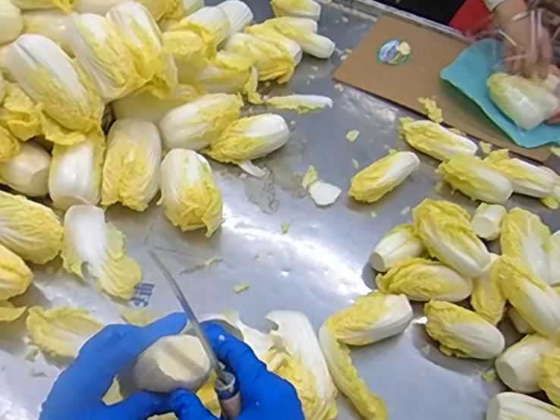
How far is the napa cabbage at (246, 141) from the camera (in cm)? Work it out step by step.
Endpoints: (201, 150), (289, 130)
True size ≈ 14.7 cm
Size in the image = √((289 − 201)² + (150 − 130)²) = 90 px
Focal length ≈ 490 px
Depth = focal length × true size ÷ size in the image = 490 × 14.7 ÷ 90 = 80.0 cm
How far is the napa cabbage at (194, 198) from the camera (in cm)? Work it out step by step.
Endpoints: (186, 149), (186, 231)
True size ≈ 11.7 cm
Size in the image = 231 − 149 = 82 px
Depth = focal length × true size ÷ size in the image = 490 × 11.7 ÷ 82 = 69.9 cm
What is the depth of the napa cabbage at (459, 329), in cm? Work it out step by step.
Endpoints: (424, 311), (505, 343)
True size ≈ 10.9 cm
Size in the image = √((505 − 424)² + (343 − 311)²) = 87 px
Depth = focal length × true size ÷ size in the image = 490 × 10.9 ÷ 87 = 61.4 cm
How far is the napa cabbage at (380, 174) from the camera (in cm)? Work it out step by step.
Endpoints: (352, 197), (413, 152)
True size ≈ 12.1 cm
Size in the image = √((413 − 352)² + (197 − 152)²) = 76 px
Depth = focal length × true size ÷ size in the image = 490 × 12.1 ÷ 76 = 78.0 cm
